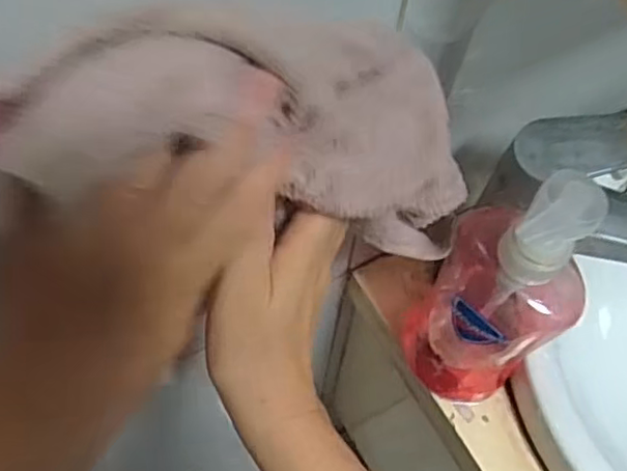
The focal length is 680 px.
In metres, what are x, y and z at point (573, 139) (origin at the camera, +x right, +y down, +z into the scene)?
(0.143, -0.052, 0.380)

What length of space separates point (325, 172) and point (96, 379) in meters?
0.128

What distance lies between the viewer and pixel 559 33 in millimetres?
582

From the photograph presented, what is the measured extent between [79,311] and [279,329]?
8.6cm

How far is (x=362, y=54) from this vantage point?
28.5 cm

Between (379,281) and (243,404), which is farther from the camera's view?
(379,281)

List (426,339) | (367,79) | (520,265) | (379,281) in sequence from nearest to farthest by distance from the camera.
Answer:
(367,79) < (520,265) < (426,339) < (379,281)

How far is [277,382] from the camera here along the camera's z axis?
0.300 meters

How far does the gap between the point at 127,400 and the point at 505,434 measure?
1.042 feet

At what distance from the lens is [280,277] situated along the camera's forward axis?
0.304m

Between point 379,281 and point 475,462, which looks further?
point 379,281

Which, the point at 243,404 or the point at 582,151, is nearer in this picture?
the point at 243,404

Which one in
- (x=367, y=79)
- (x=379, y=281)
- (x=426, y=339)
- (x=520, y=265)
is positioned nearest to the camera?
(x=367, y=79)

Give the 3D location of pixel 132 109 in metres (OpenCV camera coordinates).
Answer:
(-0.056, -0.038, 0.213)

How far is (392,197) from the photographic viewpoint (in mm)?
308

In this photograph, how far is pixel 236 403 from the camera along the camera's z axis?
301 mm

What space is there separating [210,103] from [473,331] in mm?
240

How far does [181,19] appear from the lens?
0.227 metres

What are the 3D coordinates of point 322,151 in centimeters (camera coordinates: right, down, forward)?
(0.4, -3.5, 29.3)

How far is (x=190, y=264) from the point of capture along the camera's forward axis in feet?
0.906

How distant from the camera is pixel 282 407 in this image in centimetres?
29.9

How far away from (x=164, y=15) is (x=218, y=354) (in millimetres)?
145

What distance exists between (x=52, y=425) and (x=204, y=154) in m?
0.124
